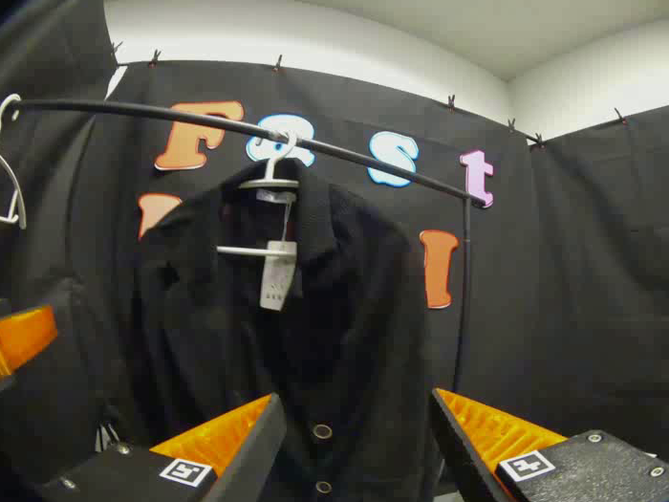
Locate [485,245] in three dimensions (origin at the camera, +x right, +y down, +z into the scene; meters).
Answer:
(0.606, -0.026, 1.125)

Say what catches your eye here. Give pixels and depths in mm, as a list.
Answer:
- black jacket [300,350]: 366 mm
- black rail [195,118]: 347 mm

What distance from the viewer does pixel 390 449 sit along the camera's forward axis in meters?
0.292

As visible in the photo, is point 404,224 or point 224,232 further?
point 404,224

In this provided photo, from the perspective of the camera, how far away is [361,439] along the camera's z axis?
304 millimetres

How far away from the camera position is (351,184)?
40.10 inches

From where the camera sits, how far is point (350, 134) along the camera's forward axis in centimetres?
104.0

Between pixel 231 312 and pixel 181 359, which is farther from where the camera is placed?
pixel 231 312

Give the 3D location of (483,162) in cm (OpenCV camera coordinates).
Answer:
(63.5, -43.7, 116.2)

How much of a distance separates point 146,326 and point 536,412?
5.244 ft

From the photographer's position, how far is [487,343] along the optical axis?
1092mm

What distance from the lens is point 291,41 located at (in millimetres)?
1414

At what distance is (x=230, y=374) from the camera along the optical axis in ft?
1.167

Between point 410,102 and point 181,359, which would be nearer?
point 181,359

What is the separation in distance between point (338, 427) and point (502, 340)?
107.5 centimetres

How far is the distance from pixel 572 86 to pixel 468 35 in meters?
0.864

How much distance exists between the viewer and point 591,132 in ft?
3.132

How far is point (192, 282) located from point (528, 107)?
2.458 metres
